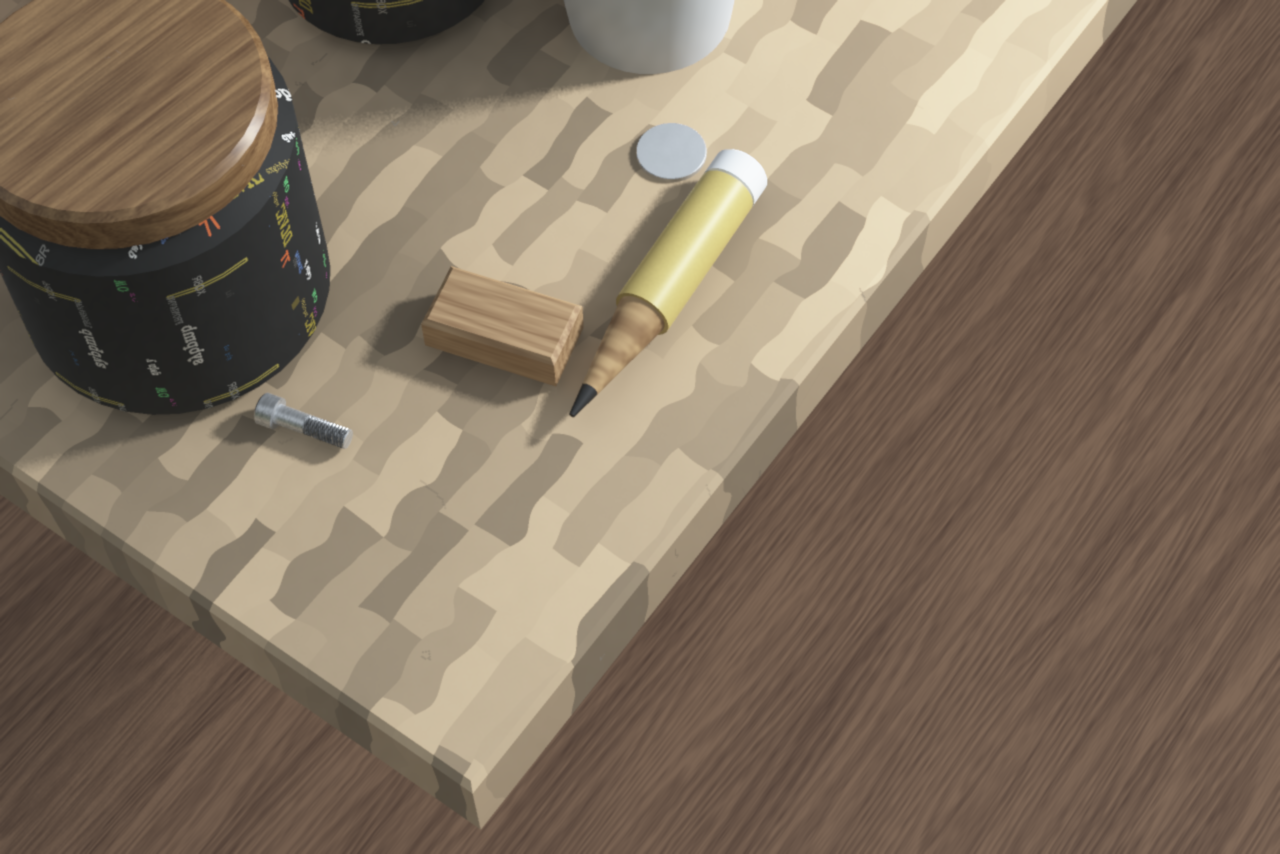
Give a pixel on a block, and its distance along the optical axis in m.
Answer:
[503,325], 0.636 m

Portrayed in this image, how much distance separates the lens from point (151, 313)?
59.0 cm

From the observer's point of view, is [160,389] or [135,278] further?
[160,389]

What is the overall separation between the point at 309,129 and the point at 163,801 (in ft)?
2.381

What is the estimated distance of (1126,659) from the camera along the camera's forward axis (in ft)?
4.451

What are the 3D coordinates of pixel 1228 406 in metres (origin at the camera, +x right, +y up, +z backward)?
(0.377, 0.013, -1.446)

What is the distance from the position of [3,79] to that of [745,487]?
23.2 cm

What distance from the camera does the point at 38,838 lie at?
1.312 m

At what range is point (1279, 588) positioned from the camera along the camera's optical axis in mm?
1379

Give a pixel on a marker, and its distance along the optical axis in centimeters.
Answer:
(675,265), 64.2 centimeters

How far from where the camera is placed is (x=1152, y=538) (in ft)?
4.587

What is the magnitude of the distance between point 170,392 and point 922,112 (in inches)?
9.52

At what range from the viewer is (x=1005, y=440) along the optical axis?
1436mm

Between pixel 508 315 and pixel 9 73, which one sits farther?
pixel 508 315

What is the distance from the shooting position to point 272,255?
0.601 metres

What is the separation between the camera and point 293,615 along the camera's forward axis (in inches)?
23.87

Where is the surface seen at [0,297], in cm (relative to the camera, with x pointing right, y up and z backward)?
(-18.7, 3.8, -66.1)

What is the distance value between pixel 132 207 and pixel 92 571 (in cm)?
87.9

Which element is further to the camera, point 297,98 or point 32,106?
point 297,98
